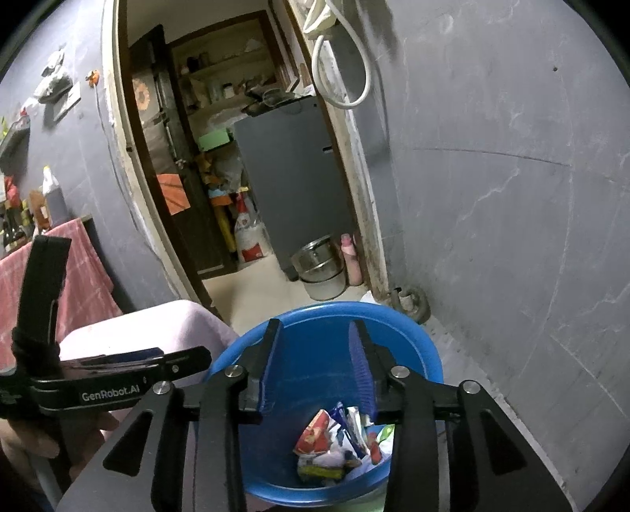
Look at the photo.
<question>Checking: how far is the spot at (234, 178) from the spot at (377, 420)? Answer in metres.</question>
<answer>1.947 m</answer>
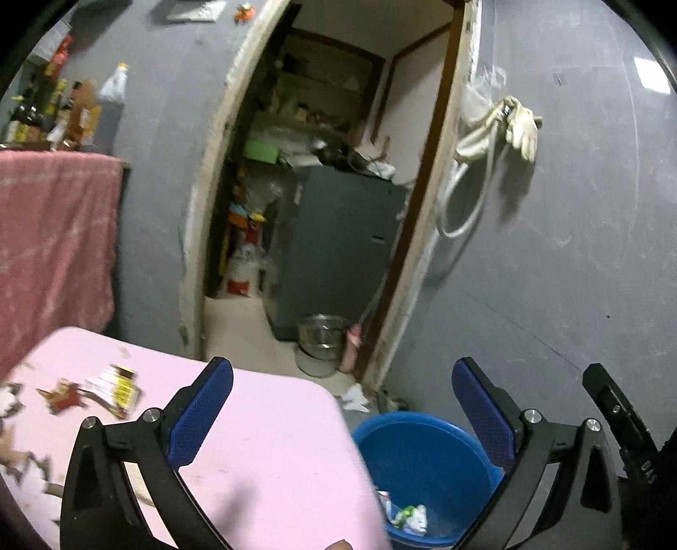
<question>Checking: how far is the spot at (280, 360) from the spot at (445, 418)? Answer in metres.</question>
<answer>0.732 m</answer>
